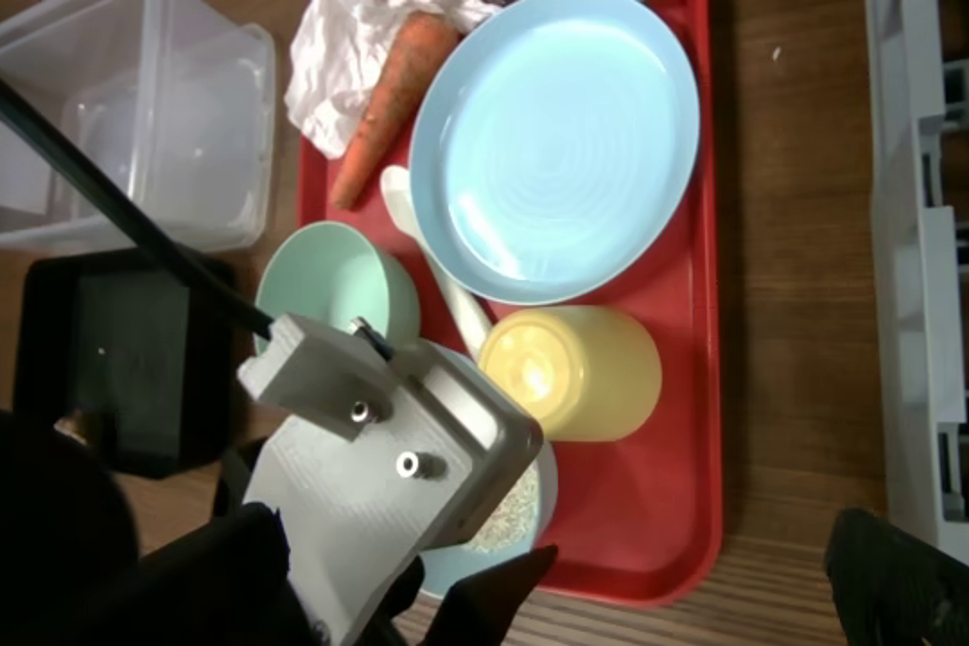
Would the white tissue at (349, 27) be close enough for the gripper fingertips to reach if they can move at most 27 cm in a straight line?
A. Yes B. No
B
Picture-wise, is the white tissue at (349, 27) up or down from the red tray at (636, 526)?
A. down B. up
B
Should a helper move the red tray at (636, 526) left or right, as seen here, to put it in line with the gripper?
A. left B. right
A
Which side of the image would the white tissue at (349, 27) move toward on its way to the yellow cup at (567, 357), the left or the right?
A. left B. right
B
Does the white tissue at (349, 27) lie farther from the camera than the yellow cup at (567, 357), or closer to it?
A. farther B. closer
A
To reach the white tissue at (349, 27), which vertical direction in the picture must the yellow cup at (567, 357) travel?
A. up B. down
A
